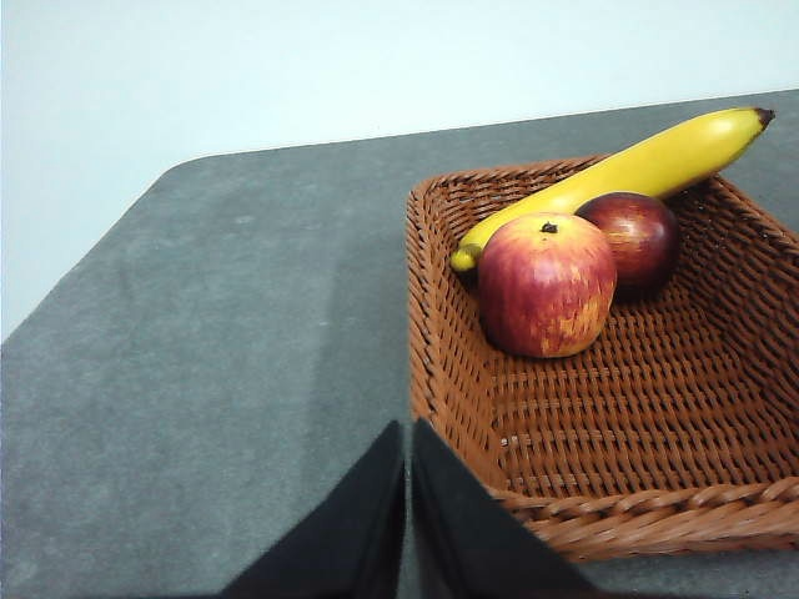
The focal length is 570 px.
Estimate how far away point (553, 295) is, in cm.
26.7
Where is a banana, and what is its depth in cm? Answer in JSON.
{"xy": [692, 150], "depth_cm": 33.4}
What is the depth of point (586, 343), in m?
0.29
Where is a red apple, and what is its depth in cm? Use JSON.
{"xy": [547, 267], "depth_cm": 26.7}
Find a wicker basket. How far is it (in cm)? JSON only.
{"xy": [651, 442], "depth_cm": 25.2}
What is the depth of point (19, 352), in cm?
37.6
